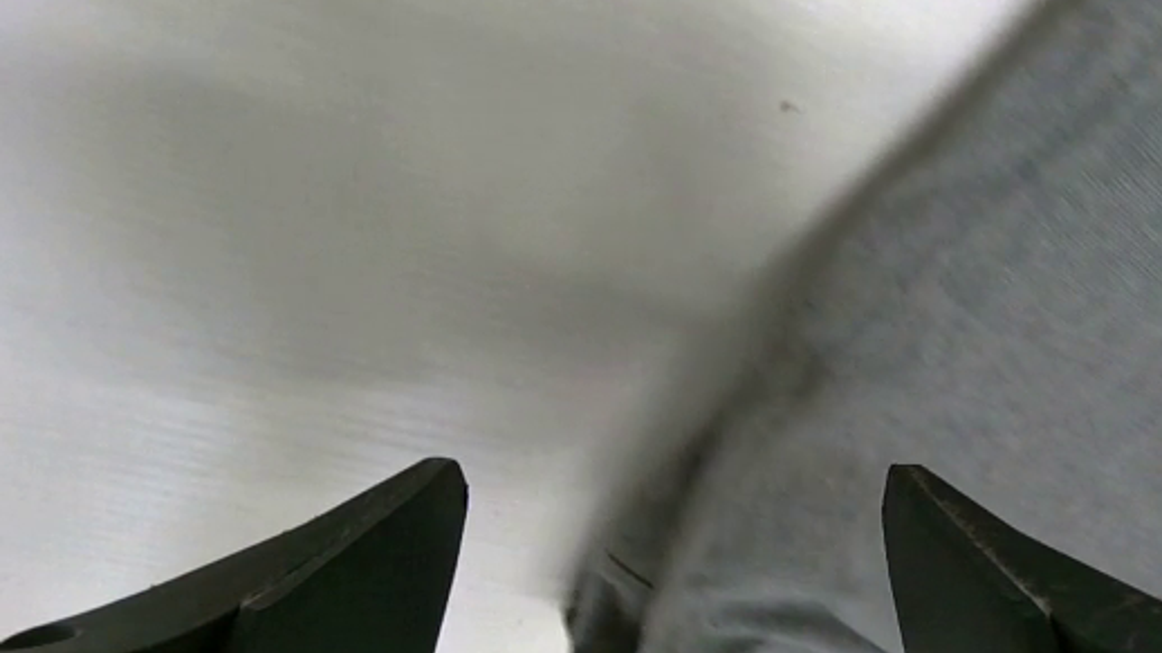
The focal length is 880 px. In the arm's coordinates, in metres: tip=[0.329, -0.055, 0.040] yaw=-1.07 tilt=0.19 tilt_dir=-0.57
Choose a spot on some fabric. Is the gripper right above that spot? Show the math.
Fabric: pixel (1133, 306)
Spot straight below the gripper: (649, 359)
Offset right in the image ≈ 0.097 m
Offset up in the image ≈ 0.004 m
Image right, in the arm's axes = (cos(yaw), sin(yaw)) = (cos(-1.07), sin(-1.07)) = (0.480, -0.877)
Image up, in the arm's axes = (-sin(yaw), cos(yaw)) = (0.877, 0.480)
Move = offset right · image right + offset up · image up = 0.097 · (0.480, -0.877) + 0.004 · (0.877, 0.480) = (0.050, -0.083) m
Target = tip + move = (0.329, -0.055) + (0.050, -0.083) = (0.379, -0.138) m
Distance to move = √(0.050² + (-0.083)²) = 0.097 m
Lined up (within 0.02 m)? 0.097 ≥ 0.02, so no
